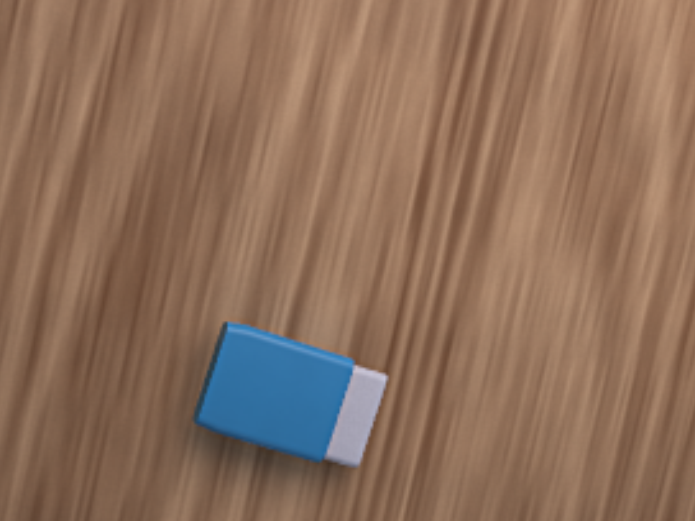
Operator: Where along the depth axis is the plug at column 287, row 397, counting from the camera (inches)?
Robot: 13.4 inches
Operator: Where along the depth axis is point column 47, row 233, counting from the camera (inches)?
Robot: 13.2 inches
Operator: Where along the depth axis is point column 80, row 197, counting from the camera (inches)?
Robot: 13.3 inches
